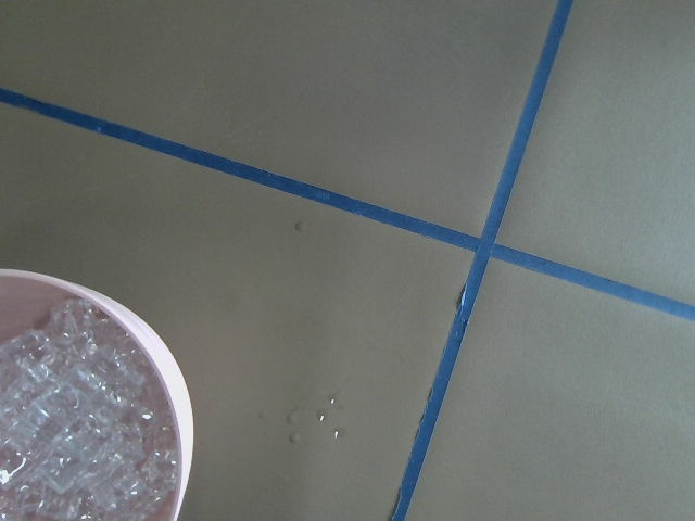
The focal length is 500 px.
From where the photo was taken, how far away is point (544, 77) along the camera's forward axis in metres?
0.355

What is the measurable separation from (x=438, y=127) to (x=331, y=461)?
249mm

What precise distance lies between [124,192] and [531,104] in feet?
0.974

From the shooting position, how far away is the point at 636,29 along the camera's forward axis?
0.354 meters

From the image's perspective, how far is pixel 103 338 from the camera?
324 millimetres

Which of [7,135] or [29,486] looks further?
[7,135]

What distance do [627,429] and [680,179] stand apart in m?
0.180

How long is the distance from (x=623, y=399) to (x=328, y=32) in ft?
1.097

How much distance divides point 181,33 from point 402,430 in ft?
1.067

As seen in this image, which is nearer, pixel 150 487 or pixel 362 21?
pixel 150 487

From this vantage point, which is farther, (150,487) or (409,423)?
(409,423)

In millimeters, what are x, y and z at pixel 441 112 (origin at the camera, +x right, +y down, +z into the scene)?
(66, -104, 357)

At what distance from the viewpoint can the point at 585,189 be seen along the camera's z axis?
35.4 centimetres

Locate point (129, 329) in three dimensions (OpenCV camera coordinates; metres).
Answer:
(-0.115, 0.037, 0.265)

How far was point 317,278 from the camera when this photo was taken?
357 mm

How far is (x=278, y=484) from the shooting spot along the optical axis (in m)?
0.357

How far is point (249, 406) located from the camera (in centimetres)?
35.7

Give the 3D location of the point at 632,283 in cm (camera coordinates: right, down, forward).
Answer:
(20.0, 1.8, 35.3)

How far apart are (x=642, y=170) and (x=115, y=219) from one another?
376 millimetres

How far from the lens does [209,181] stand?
14.15 inches

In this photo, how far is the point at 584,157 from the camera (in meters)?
0.354
